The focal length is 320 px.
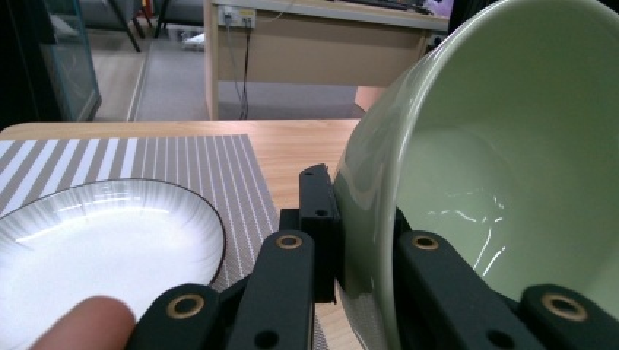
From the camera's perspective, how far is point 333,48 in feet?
5.498

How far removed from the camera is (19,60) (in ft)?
3.261

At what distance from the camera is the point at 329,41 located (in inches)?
64.77

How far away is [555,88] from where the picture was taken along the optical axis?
135 millimetres

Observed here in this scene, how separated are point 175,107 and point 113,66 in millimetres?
931

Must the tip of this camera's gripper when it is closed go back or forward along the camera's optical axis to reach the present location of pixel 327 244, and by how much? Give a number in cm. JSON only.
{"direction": "back", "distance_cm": 3.3}

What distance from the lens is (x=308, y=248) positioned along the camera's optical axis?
0.069 meters

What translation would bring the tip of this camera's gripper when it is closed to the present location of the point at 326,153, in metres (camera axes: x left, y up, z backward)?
(-0.015, 0.040, -0.362)

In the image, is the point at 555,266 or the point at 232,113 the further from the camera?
the point at 232,113

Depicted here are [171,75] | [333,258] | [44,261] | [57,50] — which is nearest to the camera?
[333,258]

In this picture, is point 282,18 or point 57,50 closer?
point 57,50

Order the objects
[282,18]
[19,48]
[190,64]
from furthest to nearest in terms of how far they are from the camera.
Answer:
[190,64] → [282,18] → [19,48]

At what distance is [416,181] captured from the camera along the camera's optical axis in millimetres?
158

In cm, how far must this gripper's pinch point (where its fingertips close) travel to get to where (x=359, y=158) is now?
3.2

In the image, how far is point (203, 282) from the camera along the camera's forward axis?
23.8 cm

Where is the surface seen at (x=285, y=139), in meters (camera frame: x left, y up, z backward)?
(0.038, 0.056, -0.495)

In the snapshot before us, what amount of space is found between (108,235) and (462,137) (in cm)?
29.4

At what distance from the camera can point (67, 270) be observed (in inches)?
9.79

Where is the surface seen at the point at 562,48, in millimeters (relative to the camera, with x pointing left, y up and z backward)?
(-92, 46, -114)

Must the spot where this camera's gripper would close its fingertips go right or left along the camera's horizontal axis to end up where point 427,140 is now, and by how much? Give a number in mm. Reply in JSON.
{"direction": "right", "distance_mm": 49}

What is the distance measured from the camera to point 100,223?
0.289 m

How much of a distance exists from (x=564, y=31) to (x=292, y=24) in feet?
5.238

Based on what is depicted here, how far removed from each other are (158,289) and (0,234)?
129 millimetres

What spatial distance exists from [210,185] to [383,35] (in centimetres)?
164.5

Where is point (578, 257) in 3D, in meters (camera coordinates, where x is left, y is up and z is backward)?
(-0.128, -0.039, -0.149)

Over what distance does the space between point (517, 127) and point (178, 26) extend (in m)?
3.995

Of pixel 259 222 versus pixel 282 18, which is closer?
pixel 259 222
